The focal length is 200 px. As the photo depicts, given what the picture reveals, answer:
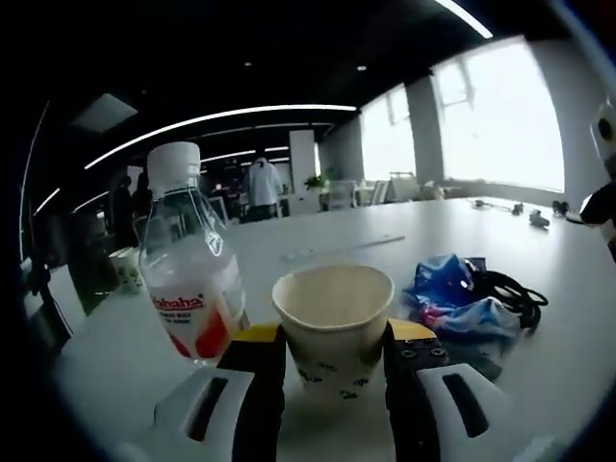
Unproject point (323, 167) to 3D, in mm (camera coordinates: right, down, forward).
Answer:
(-159, -2053, 5816)

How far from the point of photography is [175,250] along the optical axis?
7.5cm

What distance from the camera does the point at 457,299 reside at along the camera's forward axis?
16.7cm

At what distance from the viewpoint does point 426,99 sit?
2.246 meters

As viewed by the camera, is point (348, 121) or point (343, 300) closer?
point (343, 300)

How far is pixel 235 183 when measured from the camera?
2979 mm

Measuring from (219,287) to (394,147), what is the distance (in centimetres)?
383.1

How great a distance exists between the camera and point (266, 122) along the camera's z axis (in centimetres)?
440.9

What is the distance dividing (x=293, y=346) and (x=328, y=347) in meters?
0.025

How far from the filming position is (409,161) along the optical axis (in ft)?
10.046

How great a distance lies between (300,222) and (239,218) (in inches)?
94.96

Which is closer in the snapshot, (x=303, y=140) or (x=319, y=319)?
(x=319, y=319)

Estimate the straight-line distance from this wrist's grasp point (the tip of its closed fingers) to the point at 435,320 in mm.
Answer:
90

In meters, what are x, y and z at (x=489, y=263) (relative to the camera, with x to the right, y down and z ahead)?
(0.295, 0.048, 0.289)

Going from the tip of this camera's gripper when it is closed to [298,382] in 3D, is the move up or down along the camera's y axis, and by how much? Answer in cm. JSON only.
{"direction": "down", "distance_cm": 6.7}

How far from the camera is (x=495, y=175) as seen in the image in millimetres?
1681

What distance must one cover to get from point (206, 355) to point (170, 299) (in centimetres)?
3.7

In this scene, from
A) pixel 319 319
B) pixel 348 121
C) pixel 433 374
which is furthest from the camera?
pixel 348 121

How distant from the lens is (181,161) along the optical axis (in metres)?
0.076

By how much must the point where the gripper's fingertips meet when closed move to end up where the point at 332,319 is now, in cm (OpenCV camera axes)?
(0.5, 0.4, 0.4)

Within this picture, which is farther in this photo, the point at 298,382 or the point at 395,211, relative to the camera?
the point at 395,211

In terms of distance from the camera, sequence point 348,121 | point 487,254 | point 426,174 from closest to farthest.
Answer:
point 487,254 → point 426,174 → point 348,121

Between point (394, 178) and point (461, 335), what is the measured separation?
7.508 feet

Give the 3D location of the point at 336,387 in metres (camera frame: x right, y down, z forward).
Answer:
(0.004, 0.085, 0.093)

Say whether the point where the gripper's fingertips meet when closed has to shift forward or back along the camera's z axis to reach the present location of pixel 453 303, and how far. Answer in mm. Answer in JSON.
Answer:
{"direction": "forward", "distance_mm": 39}

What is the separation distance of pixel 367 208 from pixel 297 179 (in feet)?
15.718

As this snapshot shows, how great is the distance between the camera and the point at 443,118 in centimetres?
214.1
